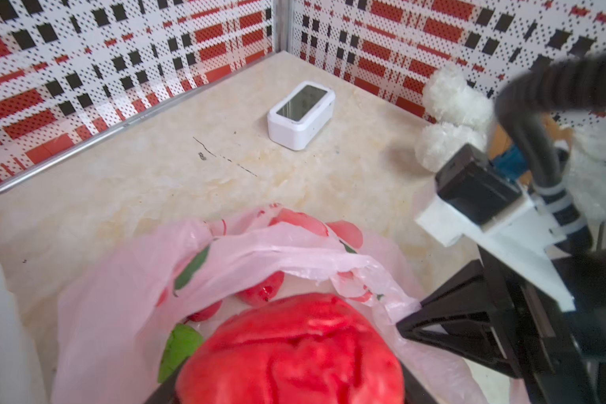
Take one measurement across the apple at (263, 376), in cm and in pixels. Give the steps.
Actual size ≈ 5.9 cm
Edges: (178, 376), (403, 376)
Size in pixels = 403 − 178 = 225 px
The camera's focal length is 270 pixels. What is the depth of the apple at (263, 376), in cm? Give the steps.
Distance from the camera = focal length × actual size / size in pixels = 270 × 5.9 / 225 = 7.1 cm
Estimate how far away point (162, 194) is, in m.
0.407
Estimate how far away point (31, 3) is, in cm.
35.4
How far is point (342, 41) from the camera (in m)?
0.600
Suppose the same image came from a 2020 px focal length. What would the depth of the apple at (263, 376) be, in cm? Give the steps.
Distance from the camera = focal length × actual size / size in pixels = 2020 × 5.9 / 225 = 53.0 cm
